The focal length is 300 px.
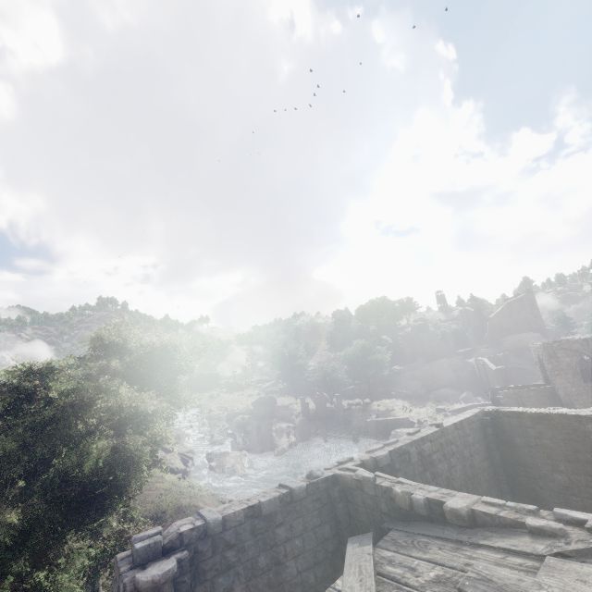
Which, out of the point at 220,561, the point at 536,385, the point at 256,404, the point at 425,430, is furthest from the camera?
the point at 256,404

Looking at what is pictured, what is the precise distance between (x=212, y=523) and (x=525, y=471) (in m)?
14.0

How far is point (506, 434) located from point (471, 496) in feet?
31.6

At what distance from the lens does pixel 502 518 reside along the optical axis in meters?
5.70

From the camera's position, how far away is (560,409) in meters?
12.6

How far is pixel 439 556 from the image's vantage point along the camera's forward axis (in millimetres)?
5738

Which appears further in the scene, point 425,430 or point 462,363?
point 462,363

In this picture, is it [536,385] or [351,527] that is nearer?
[351,527]

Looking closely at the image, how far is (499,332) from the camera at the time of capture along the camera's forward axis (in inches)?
2689

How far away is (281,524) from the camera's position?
26.6 ft

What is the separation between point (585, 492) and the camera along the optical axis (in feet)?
38.2

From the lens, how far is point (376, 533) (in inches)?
320

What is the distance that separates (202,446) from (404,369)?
153 feet

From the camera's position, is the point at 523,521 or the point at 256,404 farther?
the point at 256,404

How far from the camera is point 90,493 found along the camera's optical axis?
10047 millimetres

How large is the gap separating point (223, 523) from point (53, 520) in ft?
21.4

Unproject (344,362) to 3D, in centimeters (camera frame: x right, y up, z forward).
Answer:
(1052, -1433, 6412)

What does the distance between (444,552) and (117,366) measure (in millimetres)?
19403

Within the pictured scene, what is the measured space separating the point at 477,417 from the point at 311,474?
31.5 ft

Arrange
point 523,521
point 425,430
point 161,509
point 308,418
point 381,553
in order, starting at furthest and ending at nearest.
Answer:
point 308,418, point 161,509, point 425,430, point 381,553, point 523,521

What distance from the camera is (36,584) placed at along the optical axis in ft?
20.8

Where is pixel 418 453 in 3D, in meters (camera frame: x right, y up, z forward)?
(4.80, -6.18, 11.60)

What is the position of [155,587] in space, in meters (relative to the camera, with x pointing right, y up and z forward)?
(-2.76, -5.75, 5.84)
